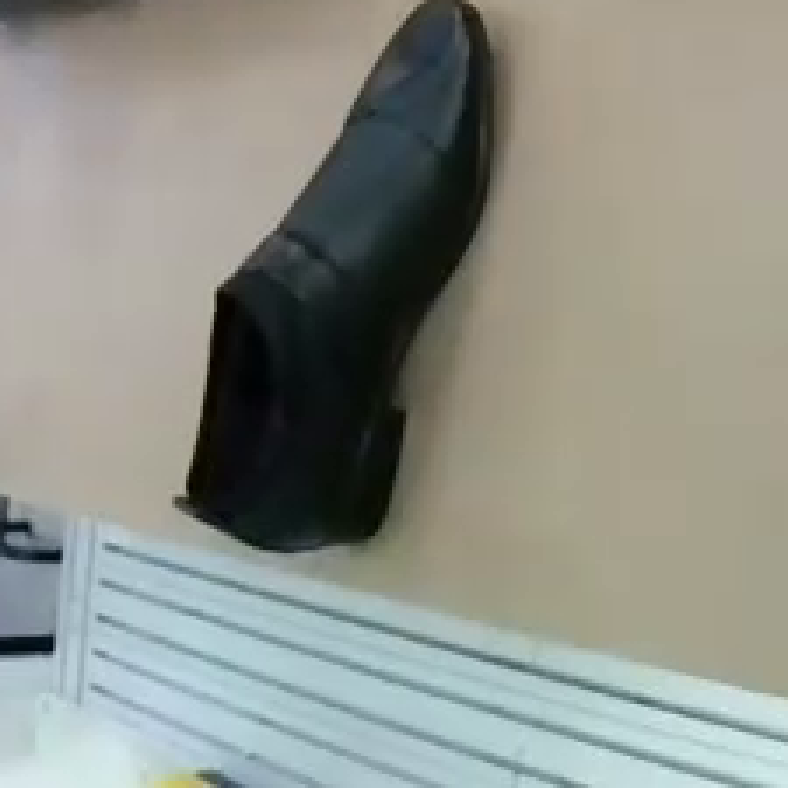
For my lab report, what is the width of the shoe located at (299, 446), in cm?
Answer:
8.3 centimetres
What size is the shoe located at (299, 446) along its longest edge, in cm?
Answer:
26.8 centimetres
